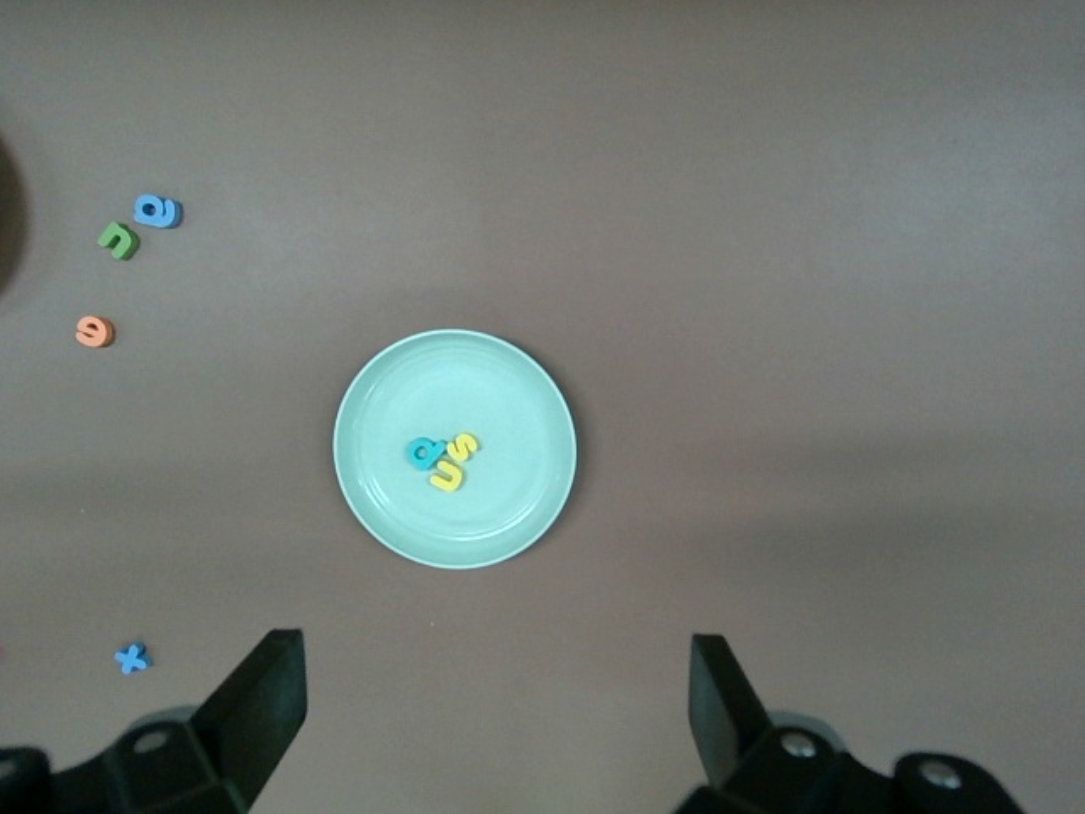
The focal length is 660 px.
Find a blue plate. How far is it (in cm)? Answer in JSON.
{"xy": [438, 385], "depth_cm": 54.6}
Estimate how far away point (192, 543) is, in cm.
58.1
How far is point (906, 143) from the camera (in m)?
0.510
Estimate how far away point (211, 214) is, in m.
0.538
